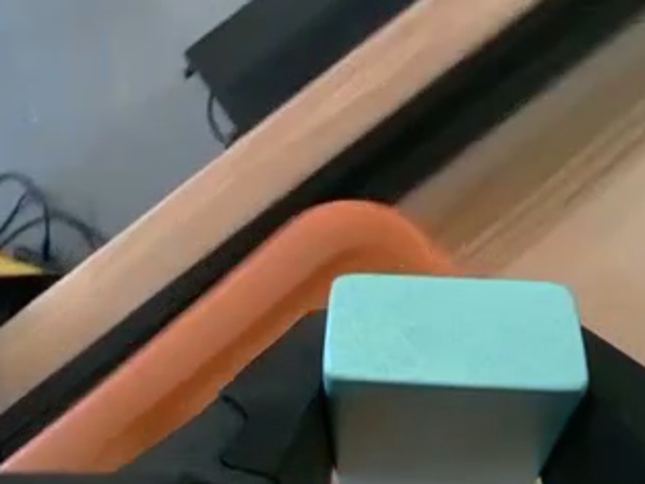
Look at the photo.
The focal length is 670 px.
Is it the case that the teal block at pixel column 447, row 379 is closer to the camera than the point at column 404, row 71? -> Yes
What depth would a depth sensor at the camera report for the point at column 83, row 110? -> 1253 millimeters
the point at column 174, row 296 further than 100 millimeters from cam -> Yes
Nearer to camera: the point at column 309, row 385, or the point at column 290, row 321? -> The point at column 309, row 385
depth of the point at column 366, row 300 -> 81 millimeters
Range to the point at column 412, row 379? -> 76 millimeters
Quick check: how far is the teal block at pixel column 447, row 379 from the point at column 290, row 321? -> 132 millimeters
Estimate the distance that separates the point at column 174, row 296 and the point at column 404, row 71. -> 94 millimeters
